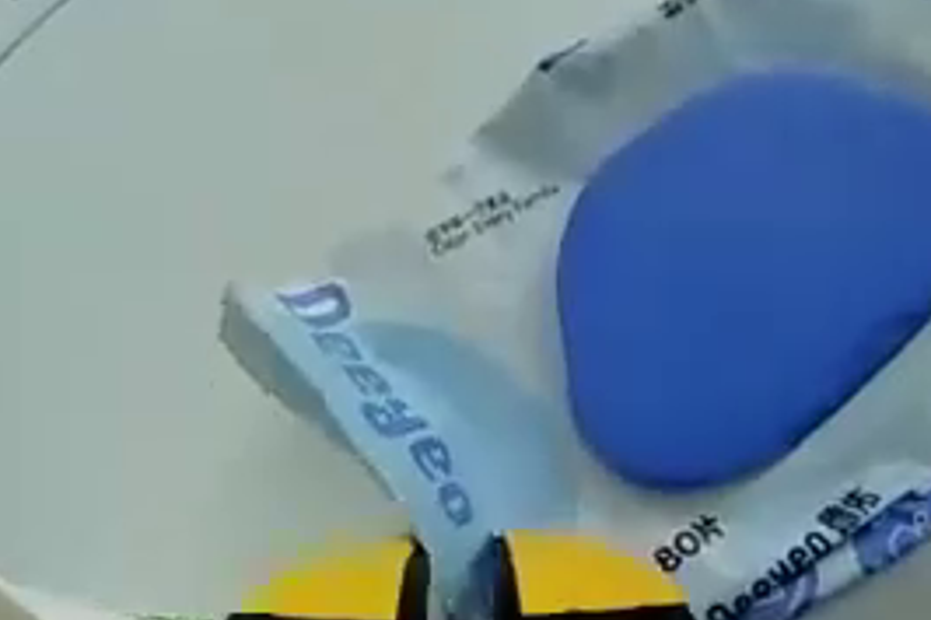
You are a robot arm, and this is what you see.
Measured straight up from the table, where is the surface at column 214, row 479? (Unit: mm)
0 mm

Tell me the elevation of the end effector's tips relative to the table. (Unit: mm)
33 mm

